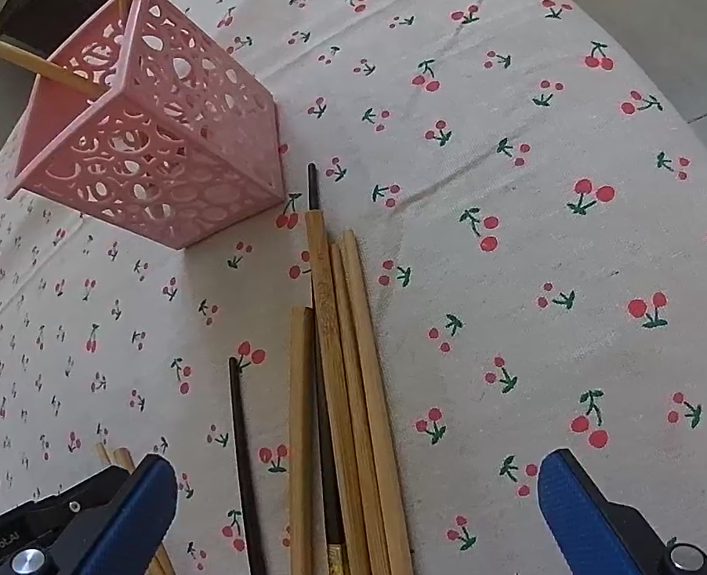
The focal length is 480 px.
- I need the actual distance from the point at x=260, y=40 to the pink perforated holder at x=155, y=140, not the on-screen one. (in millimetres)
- 133 mm
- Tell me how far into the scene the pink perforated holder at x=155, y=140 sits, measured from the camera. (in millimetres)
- 153 mm
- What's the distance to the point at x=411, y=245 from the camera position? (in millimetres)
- 180 mm
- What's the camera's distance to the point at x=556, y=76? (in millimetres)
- 169 mm
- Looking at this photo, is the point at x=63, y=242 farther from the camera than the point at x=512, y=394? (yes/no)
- yes
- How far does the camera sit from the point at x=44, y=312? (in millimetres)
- 297 mm
